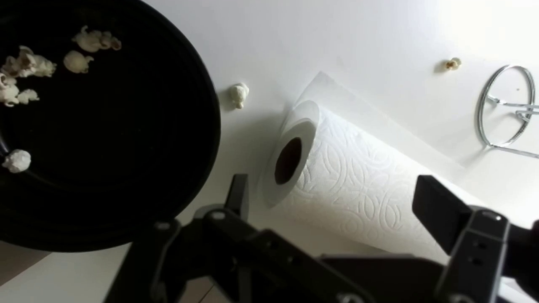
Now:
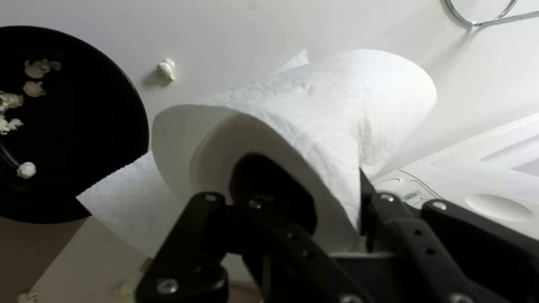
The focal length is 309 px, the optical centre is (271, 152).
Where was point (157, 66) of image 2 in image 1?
[230, 88]
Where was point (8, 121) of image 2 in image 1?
[20, 90]
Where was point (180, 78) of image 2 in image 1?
[248, 108]
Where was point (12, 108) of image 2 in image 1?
[35, 76]
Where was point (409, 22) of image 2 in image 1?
[449, 126]
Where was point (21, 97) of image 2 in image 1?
[54, 66]
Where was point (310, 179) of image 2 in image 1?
moved
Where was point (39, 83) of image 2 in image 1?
[88, 58]
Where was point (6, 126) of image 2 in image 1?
[16, 96]
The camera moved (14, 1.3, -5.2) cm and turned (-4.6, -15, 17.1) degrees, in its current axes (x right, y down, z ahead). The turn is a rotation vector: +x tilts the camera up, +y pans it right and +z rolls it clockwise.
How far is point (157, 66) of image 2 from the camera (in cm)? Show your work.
Match in image 1: (230, 88)
Lens distortion: small
Without the rotation = (230, 88) rotated by (4.6, 15, -17.1) degrees = (289, 66)
Parallax in x = 289 - 157 = 132 px
Pixels from centre = 289 - 271 = 18 px
Depth = (focal length * move right - pixels from centre * move ahead) / parallax = (309 * 14 - 18 * (-5.2)) / 132 = (4326 - (-93.6)) / 132 = 4419.6 / 132 = 33.5 cm
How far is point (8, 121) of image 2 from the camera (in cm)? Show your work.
Match in image 1: (20, 90)
Lens distortion: small
Without the rotation = (20, 90) rotated by (4.6, 15, -17.1) degrees = (122, 131)
Parallax in x = 122 - 8 = 114 px
Pixels from centre = 122 - 271 = -149 px
Depth = (focal length * move right - pixels from centre * move ahead) / parallax = (309 * 14 - (-149) * (-5.2)) / 114 = (4326 - 774.8) / 114 = 3551.2 / 114 = 31.2 cm
